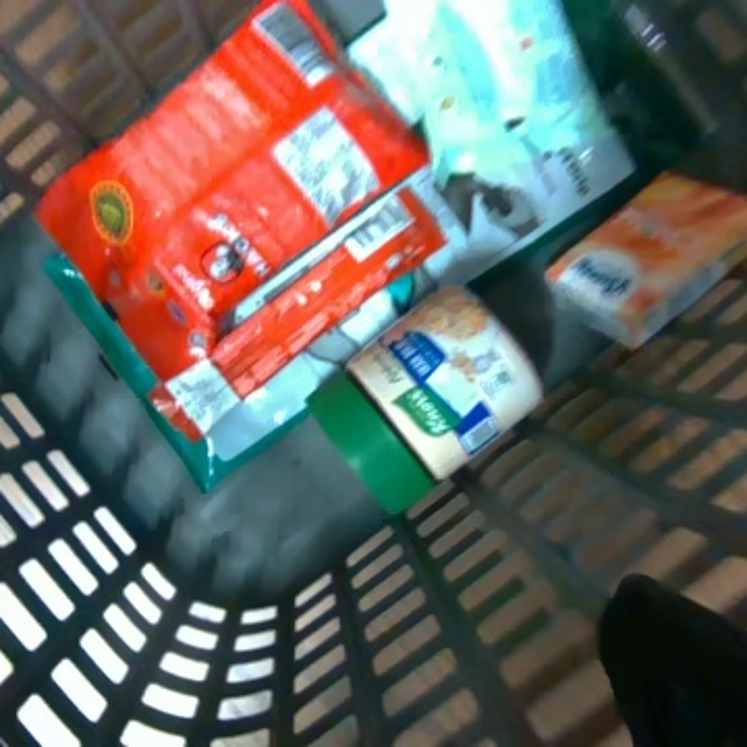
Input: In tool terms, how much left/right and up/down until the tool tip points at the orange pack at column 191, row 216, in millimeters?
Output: 40 mm left; 4 mm up
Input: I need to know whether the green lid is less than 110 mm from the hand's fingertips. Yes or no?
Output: No
